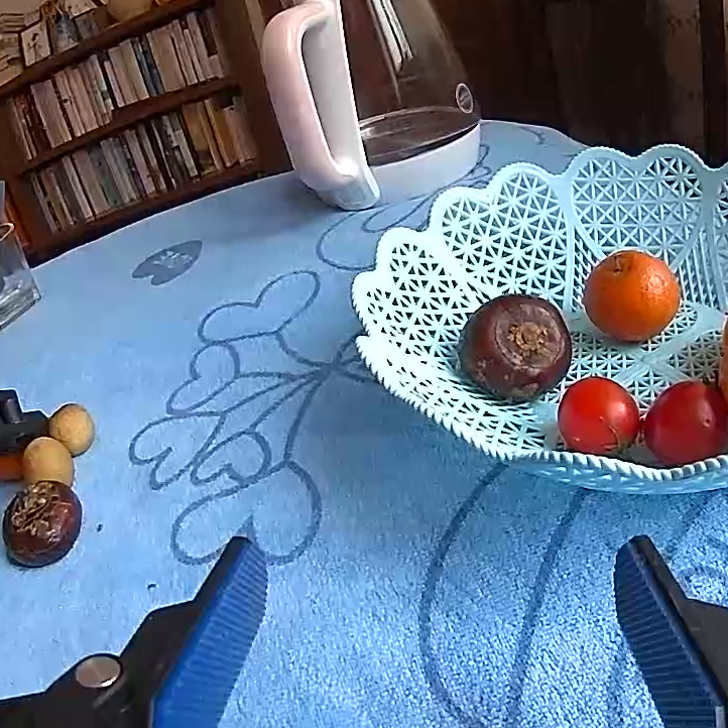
Query: need width of the mangosteen
Reply in plain English.
Result: 0.042 m or so.
Query: Let me know the depth of the light-blue lattice basket. Reply in plain English.
Result: Its depth is about 0.289 m.
